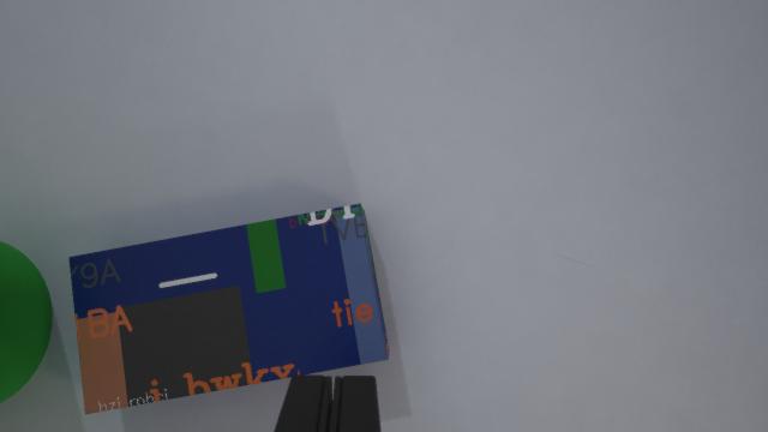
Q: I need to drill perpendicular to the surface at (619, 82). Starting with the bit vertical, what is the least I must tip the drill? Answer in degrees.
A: approximately 0 degrees
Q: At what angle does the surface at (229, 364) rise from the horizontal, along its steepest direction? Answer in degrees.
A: approximately 0 degrees
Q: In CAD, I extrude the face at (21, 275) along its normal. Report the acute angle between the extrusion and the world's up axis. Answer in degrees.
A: approximately 84 degrees
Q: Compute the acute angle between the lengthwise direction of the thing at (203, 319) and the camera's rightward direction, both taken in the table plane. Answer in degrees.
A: approximately 10 degrees
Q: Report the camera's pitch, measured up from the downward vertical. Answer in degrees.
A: approximately 7 degrees
